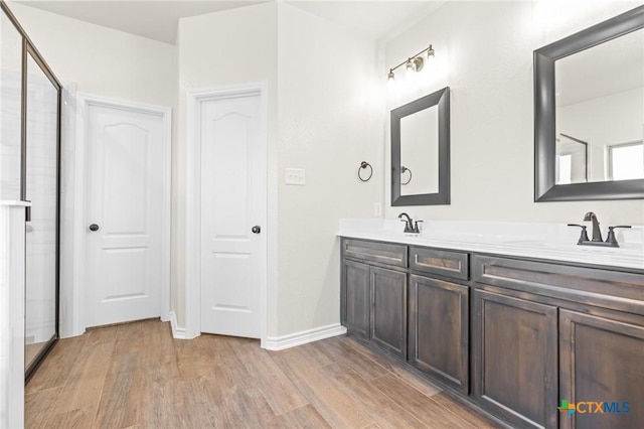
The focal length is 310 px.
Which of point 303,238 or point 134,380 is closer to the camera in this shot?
point 134,380

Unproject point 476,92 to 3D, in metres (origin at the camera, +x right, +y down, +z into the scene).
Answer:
(1.08, -0.86, 2.20)

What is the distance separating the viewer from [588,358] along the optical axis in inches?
48.4

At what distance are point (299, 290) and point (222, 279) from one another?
2.27ft

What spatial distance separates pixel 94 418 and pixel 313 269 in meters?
1.64

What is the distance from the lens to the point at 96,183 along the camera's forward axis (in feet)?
9.51

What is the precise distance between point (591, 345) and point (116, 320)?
351cm

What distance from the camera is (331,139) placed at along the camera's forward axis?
2.75m

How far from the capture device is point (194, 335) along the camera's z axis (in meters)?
2.68

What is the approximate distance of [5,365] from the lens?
125 cm

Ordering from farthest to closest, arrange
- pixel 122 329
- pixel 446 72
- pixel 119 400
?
pixel 122 329 > pixel 446 72 > pixel 119 400

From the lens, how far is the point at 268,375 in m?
2.09

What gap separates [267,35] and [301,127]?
78cm

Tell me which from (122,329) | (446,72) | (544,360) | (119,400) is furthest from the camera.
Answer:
(122,329)

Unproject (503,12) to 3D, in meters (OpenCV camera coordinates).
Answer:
(1.18, -1.31, 2.04)

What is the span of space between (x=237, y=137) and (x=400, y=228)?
5.41 ft

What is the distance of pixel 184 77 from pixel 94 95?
897mm

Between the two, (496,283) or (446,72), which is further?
(446,72)

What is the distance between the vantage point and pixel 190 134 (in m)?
2.68

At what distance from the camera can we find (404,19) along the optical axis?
270cm

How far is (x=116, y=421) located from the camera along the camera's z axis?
5.27 feet

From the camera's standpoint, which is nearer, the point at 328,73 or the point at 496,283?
the point at 496,283

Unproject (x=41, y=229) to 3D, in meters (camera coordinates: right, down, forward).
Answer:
(-2.06, 0.11, 2.31)
